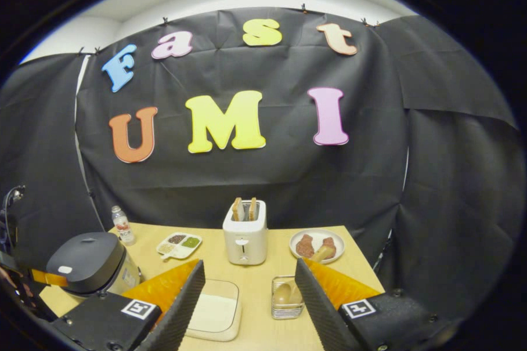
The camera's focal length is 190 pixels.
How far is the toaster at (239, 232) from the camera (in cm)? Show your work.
Real span ≈ 12.8 cm
Edge pixels: (224, 232), (267, 232)
Span in pixels = 267 − 224 = 43 px
Depth = focal length × real span ÷ span in pixels = 190 × 12.8 ÷ 43 = 56.6 cm
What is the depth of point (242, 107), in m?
0.78
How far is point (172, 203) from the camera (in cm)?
91.0
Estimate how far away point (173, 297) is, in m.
0.08
